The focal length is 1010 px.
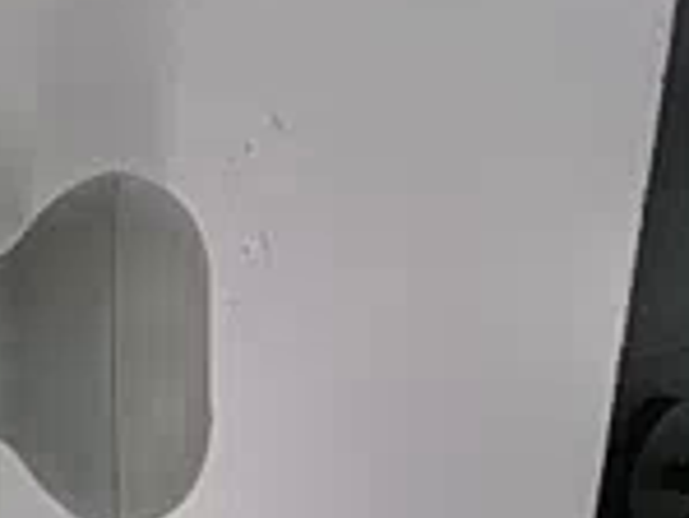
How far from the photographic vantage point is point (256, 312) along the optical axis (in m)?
0.308

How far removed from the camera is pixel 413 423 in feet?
1.219

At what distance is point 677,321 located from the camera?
84.85 inches

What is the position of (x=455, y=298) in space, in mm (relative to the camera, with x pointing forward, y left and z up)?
(377, -39, -15)

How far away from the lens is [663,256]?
2.064 m

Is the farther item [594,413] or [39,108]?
[594,413]

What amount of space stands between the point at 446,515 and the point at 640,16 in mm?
216

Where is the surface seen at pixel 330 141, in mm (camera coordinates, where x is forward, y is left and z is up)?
(319, 6, 36)

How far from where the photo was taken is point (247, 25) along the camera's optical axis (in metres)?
0.289

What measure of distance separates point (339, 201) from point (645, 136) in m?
0.180

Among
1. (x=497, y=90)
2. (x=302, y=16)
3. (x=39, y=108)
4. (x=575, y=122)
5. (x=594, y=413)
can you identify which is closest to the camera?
(x=39, y=108)

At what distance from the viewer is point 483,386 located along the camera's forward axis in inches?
15.66

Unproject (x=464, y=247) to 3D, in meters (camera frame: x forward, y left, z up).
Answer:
(0.375, -0.042, 0.003)

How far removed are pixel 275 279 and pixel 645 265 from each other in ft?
5.931

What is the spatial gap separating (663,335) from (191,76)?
197.8cm

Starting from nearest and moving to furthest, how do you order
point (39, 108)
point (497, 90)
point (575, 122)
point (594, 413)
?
point (39, 108) → point (497, 90) → point (575, 122) → point (594, 413)

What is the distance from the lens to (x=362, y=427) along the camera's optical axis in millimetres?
353

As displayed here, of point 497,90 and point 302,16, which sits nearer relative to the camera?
point 302,16

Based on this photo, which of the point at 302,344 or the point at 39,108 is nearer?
the point at 39,108

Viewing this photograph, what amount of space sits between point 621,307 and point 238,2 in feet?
0.819

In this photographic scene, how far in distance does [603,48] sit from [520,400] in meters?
0.143

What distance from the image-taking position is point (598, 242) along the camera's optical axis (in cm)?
43.9

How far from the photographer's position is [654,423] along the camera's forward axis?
2117mm
